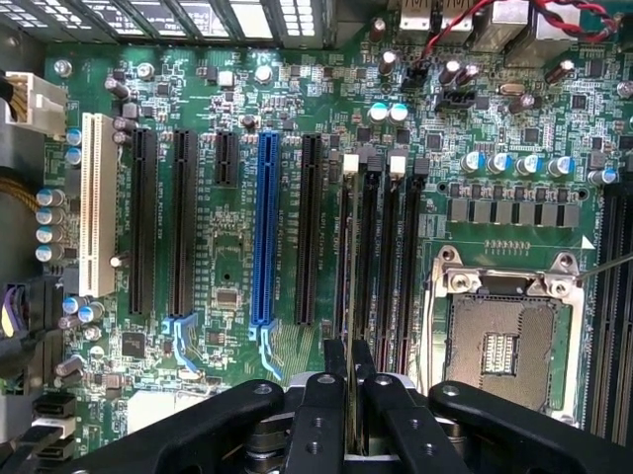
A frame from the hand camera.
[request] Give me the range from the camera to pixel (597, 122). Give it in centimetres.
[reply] roughly 18.2 cm
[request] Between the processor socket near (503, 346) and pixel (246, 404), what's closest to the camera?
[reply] pixel (246, 404)
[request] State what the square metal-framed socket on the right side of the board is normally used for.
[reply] Holding a computer's processor
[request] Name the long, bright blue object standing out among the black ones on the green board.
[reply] An expansion card slot
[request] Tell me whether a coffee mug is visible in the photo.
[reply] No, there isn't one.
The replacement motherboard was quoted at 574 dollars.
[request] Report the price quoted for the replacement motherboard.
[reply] 574 dollars
